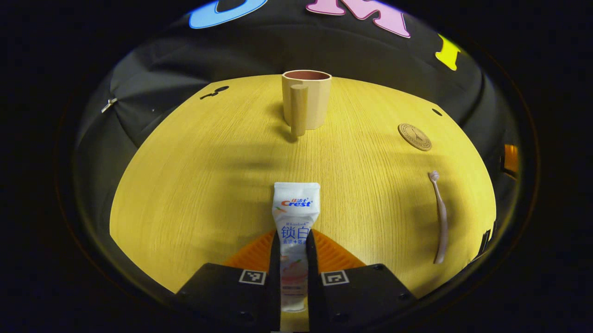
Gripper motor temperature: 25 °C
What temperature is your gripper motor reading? 25 °C
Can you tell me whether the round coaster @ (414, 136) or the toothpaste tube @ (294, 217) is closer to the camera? The toothpaste tube
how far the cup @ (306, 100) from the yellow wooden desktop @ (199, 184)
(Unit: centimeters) 18.2 cm
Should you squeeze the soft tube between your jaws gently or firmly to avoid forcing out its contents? Gently
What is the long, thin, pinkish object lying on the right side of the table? A toothbrush
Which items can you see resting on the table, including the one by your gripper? Cup, toothpaste tube, toothbrush, round coaster
